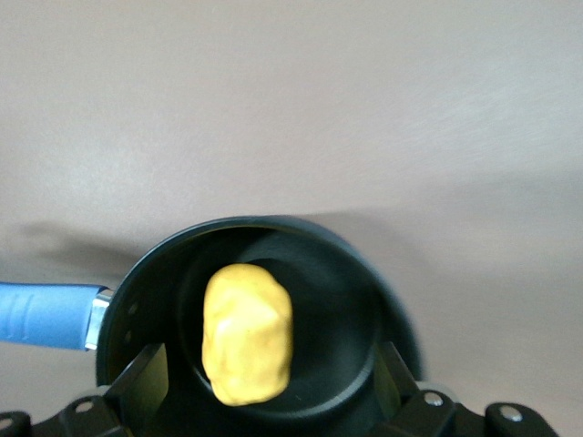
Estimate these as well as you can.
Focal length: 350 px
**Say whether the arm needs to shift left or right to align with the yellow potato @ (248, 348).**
left

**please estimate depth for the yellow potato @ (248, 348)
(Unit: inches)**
around 7.5 inches

